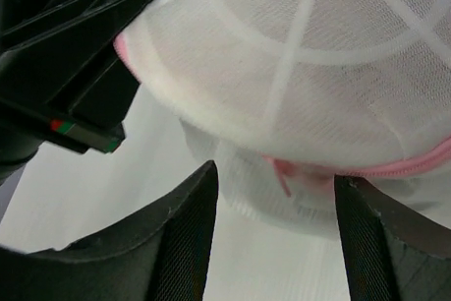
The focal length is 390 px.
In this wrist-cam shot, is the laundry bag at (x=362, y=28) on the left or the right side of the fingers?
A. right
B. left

A

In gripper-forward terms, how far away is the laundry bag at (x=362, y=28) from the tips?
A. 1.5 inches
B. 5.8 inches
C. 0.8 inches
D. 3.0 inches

C

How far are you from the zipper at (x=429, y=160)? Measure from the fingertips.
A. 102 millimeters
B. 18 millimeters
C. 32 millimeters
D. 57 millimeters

D

